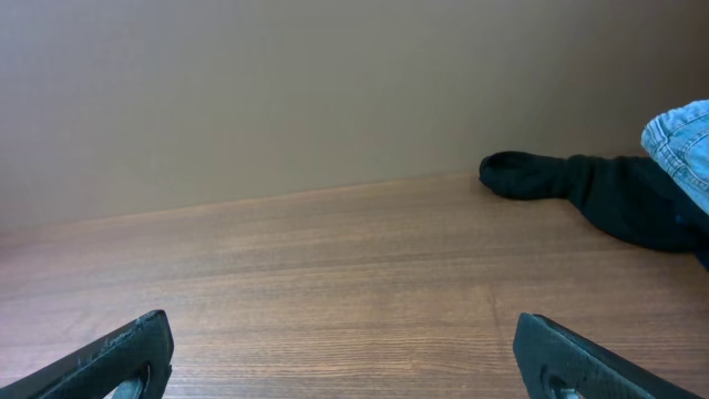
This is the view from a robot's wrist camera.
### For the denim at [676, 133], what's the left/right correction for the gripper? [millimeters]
right: 295 mm

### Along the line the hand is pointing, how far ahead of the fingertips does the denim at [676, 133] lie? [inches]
approx. 9.8 in

